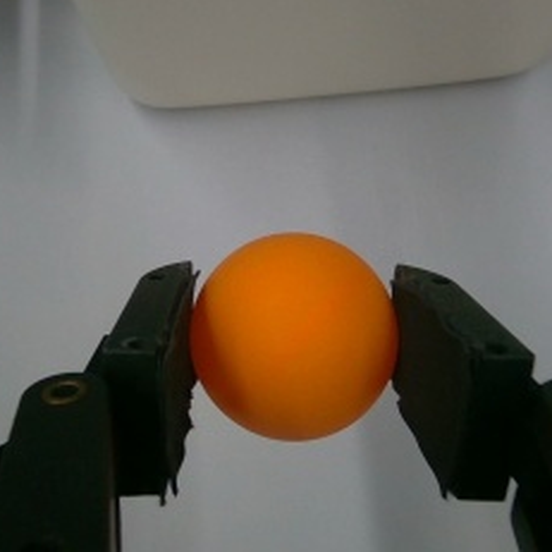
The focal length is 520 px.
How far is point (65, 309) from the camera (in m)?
0.262
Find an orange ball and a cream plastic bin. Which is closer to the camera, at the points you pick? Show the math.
Orange ball: pixel (292, 340), depth: about 7.2 cm
Cream plastic bin: pixel (209, 41), depth: about 22.4 cm
Depths: 7.2 < 22.4
Closer to the camera: orange ball
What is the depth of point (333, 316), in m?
0.074
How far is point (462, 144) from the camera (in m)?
0.284
